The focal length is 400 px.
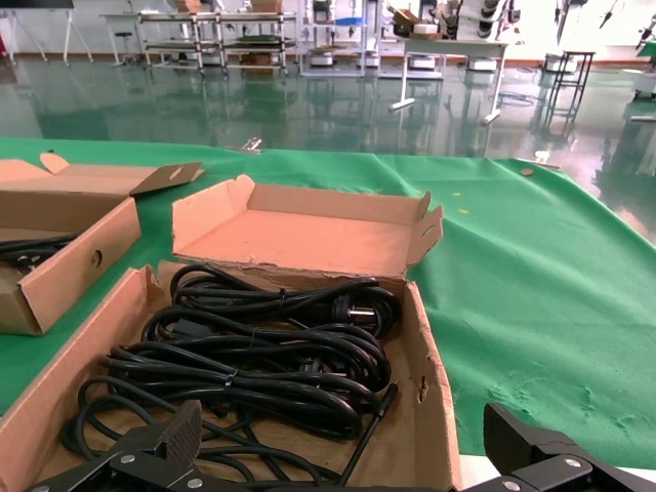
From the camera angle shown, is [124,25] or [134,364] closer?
[134,364]

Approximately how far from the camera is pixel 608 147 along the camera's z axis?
2655mm

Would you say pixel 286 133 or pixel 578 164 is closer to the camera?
pixel 578 164

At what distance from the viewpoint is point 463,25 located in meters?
2.56

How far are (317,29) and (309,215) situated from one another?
4521 mm

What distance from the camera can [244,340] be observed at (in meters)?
0.30

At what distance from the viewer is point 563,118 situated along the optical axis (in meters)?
3.12

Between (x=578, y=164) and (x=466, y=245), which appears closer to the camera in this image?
(x=466, y=245)

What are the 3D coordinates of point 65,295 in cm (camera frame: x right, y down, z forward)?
(-24.2, 4.4, 36.3)

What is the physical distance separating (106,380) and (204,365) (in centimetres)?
6.4

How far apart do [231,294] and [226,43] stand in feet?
16.27

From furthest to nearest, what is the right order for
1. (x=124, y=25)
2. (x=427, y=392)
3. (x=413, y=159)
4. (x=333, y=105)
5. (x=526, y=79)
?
1. (x=124, y=25)
2. (x=526, y=79)
3. (x=333, y=105)
4. (x=413, y=159)
5. (x=427, y=392)

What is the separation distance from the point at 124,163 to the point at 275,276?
47.9cm

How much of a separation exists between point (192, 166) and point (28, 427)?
1.292 ft

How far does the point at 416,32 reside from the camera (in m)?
2.72

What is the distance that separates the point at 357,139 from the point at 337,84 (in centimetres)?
150.2

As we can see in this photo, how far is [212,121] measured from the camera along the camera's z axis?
10.774ft

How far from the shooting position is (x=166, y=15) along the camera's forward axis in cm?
440.9

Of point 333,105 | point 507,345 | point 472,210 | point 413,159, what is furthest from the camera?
point 333,105

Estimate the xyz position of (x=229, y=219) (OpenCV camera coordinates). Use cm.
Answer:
(-12.5, -3.5, 49.8)

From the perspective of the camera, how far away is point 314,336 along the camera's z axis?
0.28 m

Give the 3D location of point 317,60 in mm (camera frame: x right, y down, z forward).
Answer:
(-147, -2130, 4555)

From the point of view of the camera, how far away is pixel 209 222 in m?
0.46
